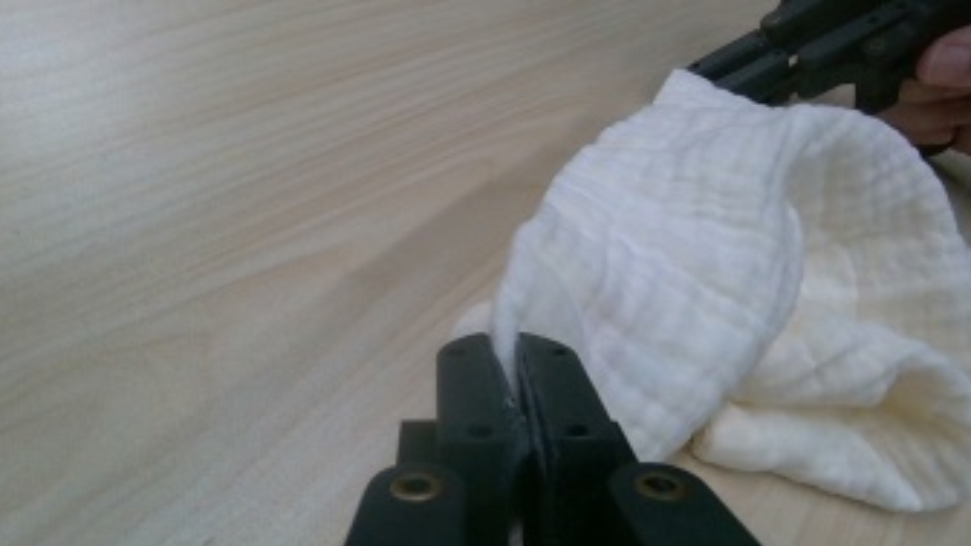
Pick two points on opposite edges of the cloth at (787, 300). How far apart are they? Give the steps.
Physical size ≈ 10.2 cm
Opposite edges: (695, 452), (893, 130)
Size in the image = sqrt((893 - 695)^2 + (452 - 130)^2) = 378 px
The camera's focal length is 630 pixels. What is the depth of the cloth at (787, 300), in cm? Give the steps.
Depth = focal length * physical size / size in the image = 630 * 10.2 / 378 = 17.0 cm
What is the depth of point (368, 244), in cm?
18.9
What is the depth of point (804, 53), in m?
0.251
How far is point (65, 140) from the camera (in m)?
0.180
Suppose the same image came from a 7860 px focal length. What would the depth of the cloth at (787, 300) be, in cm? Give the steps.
Depth = focal length * physical size / size in the image = 7860 * 10.2 / 378 = 212.1 cm
